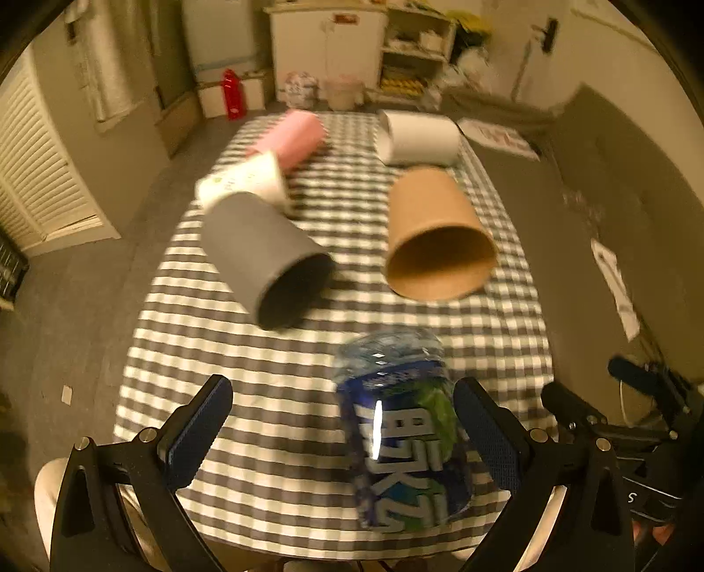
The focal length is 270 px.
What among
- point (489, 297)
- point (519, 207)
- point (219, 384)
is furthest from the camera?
point (519, 207)

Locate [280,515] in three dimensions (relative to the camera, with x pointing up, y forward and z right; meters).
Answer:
(-0.143, 0.136, -0.041)

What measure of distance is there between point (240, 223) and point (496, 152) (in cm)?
96.4

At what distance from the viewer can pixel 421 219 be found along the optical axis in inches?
6.46

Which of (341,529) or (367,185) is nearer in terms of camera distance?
(341,529)

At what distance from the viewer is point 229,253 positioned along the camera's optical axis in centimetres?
16.9

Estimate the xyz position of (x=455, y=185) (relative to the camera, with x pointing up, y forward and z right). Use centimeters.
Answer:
(9.7, 19.8, 9.5)

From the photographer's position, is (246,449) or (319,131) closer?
(246,449)

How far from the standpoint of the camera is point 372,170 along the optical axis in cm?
31.1

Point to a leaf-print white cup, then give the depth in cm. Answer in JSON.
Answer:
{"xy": [247, 180], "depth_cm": 21.1}

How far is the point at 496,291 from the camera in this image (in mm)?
229

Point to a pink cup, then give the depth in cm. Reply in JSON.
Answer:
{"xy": [290, 136], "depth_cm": 26.4}

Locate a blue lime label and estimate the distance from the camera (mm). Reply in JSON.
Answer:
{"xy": [400, 431], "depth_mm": 114}

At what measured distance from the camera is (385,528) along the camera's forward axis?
0.096m

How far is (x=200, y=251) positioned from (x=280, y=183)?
4.14 inches

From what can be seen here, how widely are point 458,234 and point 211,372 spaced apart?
0.784 ft

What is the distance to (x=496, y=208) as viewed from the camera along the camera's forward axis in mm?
287

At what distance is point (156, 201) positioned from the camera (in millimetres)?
1013

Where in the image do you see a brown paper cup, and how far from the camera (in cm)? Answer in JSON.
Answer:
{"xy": [435, 237], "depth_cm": 24.6}

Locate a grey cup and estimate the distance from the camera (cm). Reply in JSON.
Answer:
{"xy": [263, 255], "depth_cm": 15.9}

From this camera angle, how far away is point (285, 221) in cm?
18.4

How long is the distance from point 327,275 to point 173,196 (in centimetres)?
123.0
